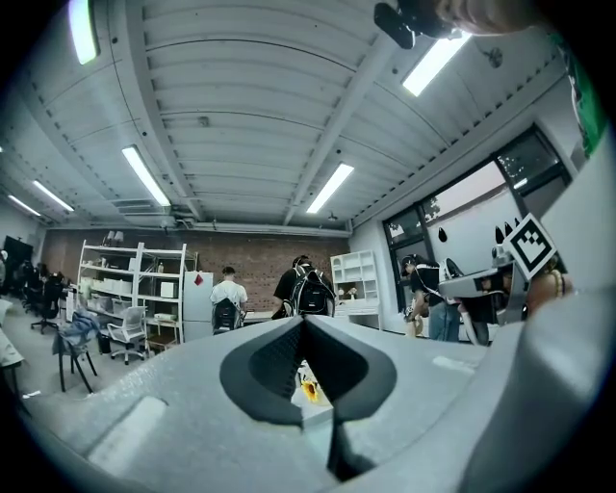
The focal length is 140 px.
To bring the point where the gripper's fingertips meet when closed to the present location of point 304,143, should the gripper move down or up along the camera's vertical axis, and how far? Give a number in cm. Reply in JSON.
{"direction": "up", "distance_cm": 136.9}

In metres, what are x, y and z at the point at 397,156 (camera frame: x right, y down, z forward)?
(1.442, -1.375, 1.842)

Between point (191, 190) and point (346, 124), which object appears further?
point (191, 190)

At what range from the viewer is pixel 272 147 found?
1690mm

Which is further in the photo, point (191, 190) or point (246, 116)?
point (191, 190)

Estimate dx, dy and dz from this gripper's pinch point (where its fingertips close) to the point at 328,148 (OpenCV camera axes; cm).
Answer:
(26.8, -119.2, 142.6)

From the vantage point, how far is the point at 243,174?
2086 mm

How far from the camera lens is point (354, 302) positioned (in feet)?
10.296

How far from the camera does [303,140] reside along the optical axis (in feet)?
5.323

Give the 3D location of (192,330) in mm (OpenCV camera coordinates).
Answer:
(-1919, 1476, 1908)

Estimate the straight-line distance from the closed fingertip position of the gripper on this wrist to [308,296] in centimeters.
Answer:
99.0

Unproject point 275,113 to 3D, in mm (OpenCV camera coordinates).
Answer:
(-319, -1420, 1239)

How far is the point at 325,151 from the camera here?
1581 millimetres

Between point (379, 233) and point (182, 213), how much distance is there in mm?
4540

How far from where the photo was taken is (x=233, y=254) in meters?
3.139

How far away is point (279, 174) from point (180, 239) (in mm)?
2749

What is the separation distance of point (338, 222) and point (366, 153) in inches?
95.94

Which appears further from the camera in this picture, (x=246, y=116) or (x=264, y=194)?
(x=264, y=194)

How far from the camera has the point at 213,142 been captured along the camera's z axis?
1.436m

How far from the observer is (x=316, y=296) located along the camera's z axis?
106.0 cm

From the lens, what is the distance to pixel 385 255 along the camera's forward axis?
3.176 m

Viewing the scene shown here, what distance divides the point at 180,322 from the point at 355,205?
4225 mm

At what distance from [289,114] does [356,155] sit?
1.118 metres

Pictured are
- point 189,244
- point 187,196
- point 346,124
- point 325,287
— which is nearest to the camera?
point 325,287

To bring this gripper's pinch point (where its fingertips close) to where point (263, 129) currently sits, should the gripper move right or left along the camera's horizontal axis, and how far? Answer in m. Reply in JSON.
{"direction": "left", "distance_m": 0.503}

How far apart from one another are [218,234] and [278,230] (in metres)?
1.430

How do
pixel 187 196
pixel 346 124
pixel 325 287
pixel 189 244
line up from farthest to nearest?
pixel 189 244 → pixel 187 196 → pixel 346 124 → pixel 325 287
